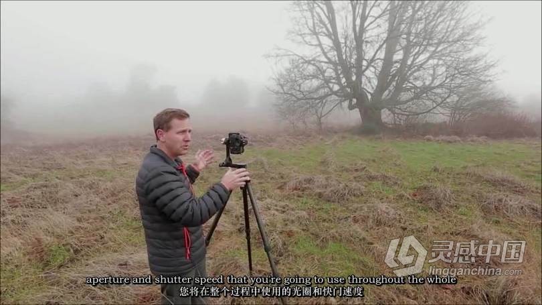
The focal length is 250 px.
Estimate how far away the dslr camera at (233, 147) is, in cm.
228.9
